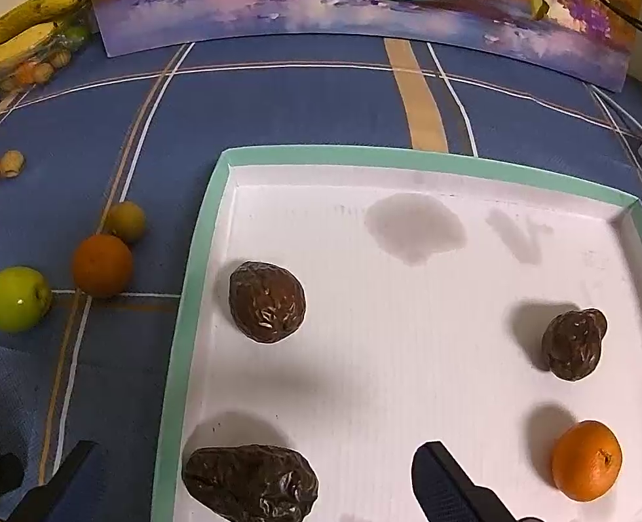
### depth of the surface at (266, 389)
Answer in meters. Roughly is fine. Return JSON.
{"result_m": 0.18}

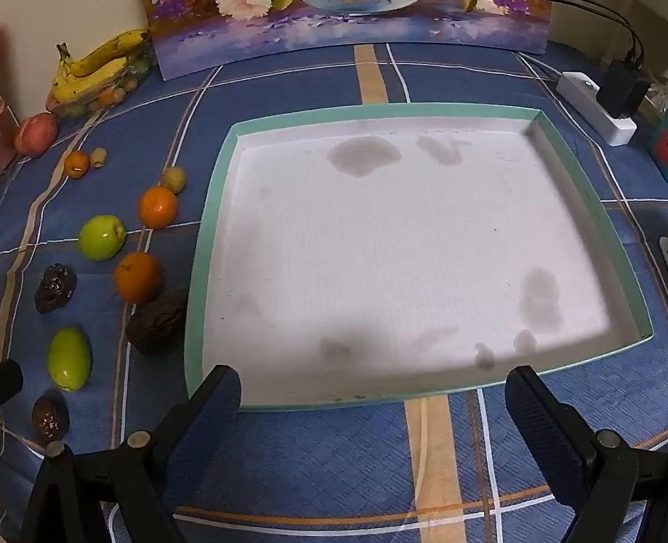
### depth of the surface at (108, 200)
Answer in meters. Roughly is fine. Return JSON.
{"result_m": 0.29}

